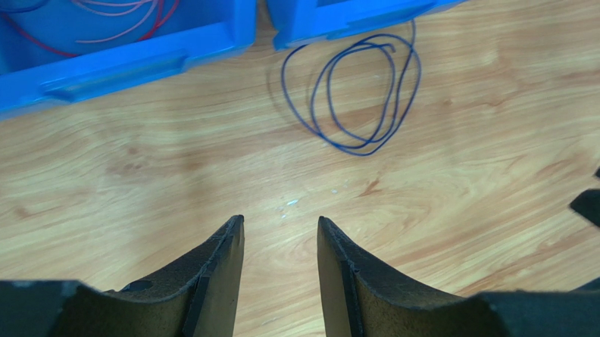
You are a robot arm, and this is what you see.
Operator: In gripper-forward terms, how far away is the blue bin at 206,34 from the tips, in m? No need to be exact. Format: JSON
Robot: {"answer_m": 0.10}
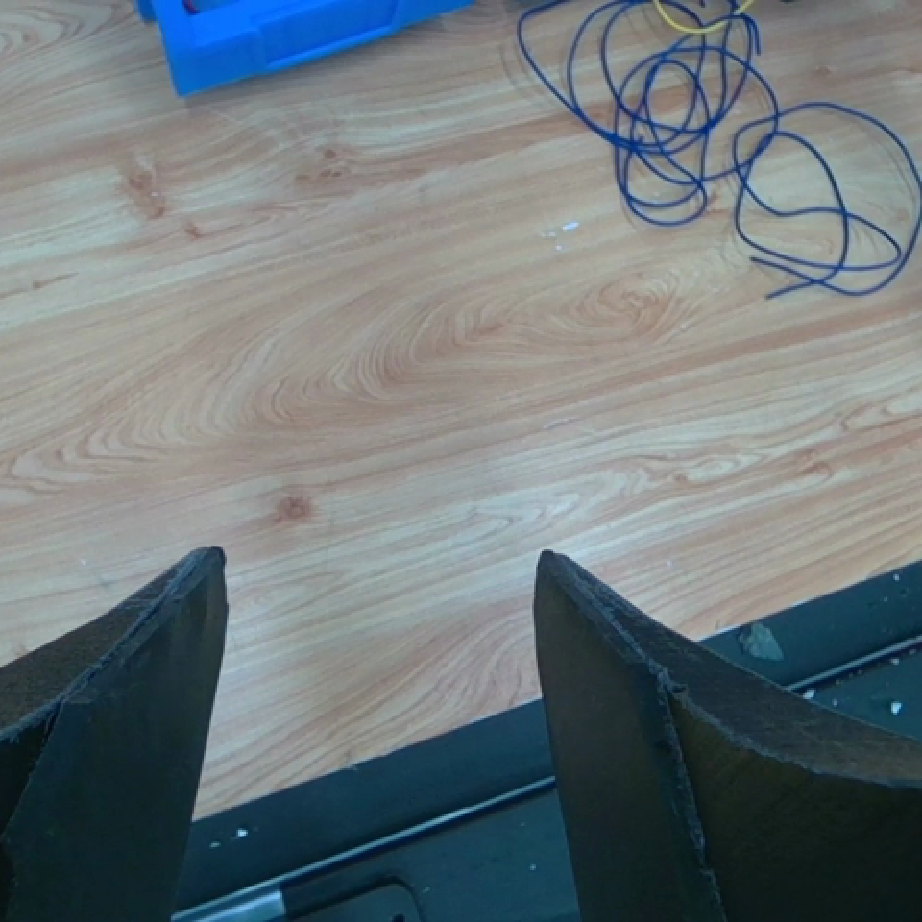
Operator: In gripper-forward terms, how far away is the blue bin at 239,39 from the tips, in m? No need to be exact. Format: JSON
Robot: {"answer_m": 0.29}
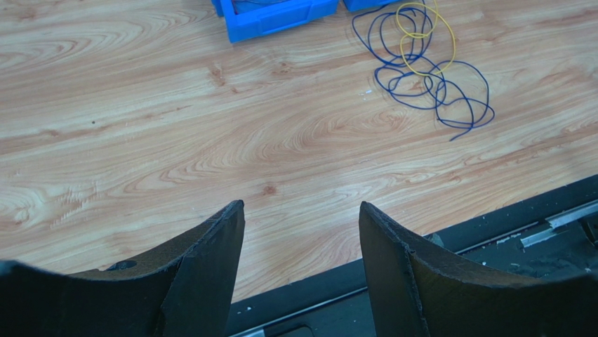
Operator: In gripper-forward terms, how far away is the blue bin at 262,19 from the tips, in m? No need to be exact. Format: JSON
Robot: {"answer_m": 0.30}
